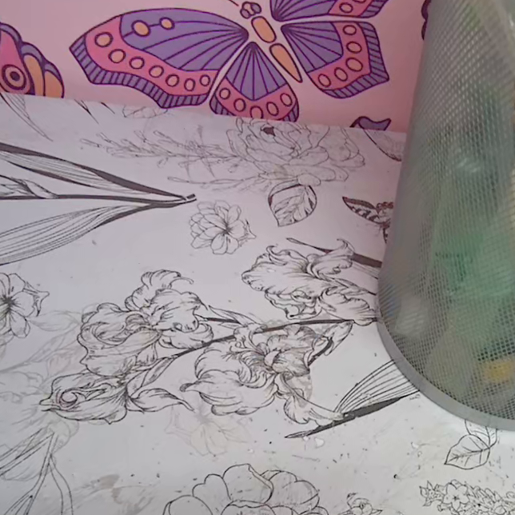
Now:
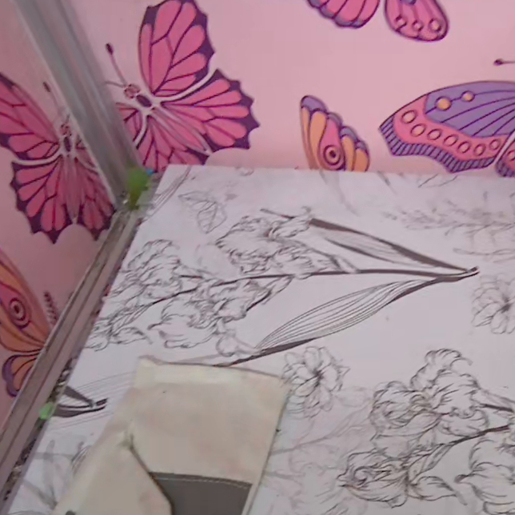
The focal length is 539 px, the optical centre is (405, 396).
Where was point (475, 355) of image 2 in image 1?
[196, 274]
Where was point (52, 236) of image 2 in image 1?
out of view
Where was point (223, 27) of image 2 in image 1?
out of view
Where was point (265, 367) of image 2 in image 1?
out of view
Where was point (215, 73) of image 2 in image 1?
out of view
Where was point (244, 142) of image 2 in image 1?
out of view
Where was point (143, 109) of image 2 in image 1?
out of view
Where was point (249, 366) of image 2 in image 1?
out of view
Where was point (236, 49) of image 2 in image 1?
out of view
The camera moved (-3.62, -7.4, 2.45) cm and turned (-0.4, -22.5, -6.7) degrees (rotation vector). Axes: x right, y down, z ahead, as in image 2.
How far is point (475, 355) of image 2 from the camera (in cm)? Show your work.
Match in image 1: (196, 274)
Lens distortion: small, but non-square pixels can throw off triangulation
Depth ≈ 45.0 cm
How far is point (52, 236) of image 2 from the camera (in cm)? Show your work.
Match in image 1: out of view, so can't triangulate
Depth ≈ 53.0 cm
